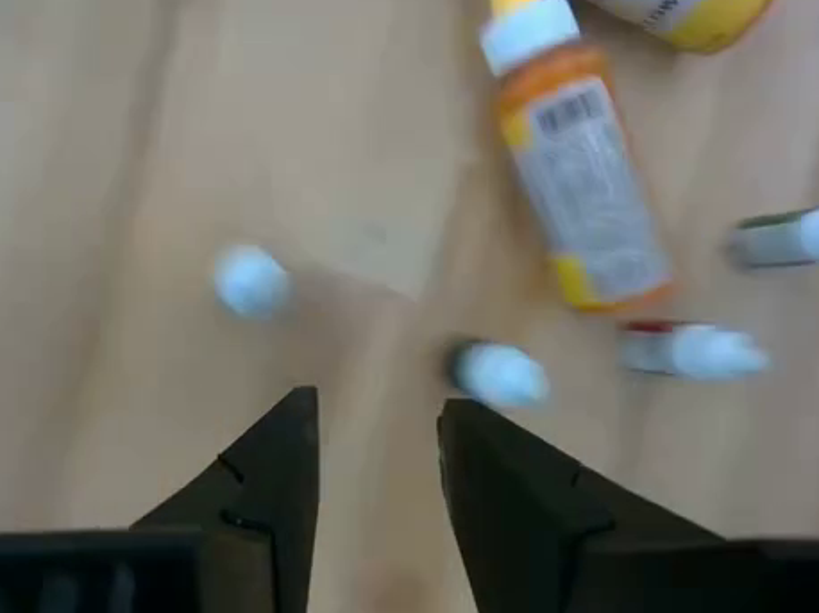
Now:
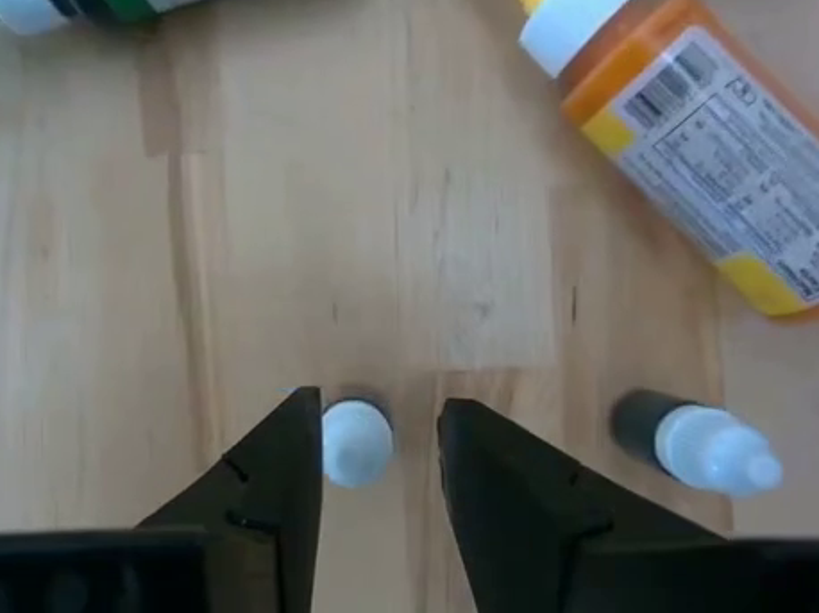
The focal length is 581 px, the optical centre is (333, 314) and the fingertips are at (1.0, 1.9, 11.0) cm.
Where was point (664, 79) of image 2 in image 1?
[568, 107]
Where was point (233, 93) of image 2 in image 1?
out of view
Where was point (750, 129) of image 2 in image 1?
[607, 164]
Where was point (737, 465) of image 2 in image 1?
[520, 387]
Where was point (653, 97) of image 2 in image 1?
[557, 117]
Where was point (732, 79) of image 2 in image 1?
[608, 125]
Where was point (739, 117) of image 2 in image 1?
[604, 153]
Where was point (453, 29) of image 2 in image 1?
[436, 8]
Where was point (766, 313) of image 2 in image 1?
[572, 304]
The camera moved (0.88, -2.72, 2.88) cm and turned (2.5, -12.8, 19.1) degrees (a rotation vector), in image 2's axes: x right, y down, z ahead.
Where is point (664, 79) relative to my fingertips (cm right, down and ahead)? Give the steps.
In image 1: (568, 107)
Lens distortion: small
Corrected for the turn = (568, 107) rotated by (-2.5, 12.8, -19.1) degrees = (639, 20)
Parallax in y = 20 - 79 = -59 px
Pixels from centre = 20 - 314 = -294 px
Depth = (focal length * move down - pixels from centre * move ahead) / parallax = (581 * (-2.72) - (-294) * 2.88) / (-59) = (-1580.32 - (-846.72)) / (-59) = -733.6 / (-59) = 12.4 cm
Right of the camera = (x - centre x) * depth / focal length = (664 - 333) * 12.4 / 581 = 7.1 cm
Down from the camera = (y - centre y) * depth / focal length = (79 - 314) * 12.4 / 581 = -5.0 cm
From the fingertips = (right, down, depth) - fingertips = (7.1, -5.0, 12.4) - (1.0, 1.9, 11.0) = (6.1, -6.9, 1.4) cm
Between the fingers? no
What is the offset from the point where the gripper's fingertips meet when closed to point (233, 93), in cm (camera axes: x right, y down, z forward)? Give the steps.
In image 1: out of view, so can't triangulate
Depth by eye: about 16.1 cm
Right of the camera = (x - centre x) * depth / focal length = (233 - 333) * 16.1 / 581 = -2.8 cm
Down from the camera = (y - centre y) * depth / focal length = (93 - 314) * 16.1 / 581 = -6.1 cm
From the fingertips = (right, down, depth) - fingertips = (-2.8, -6.1, 16.1) - (1.0, 1.9, 11.0) = (-3.8, -8.0, 5.1) cm
Between the fingers? no
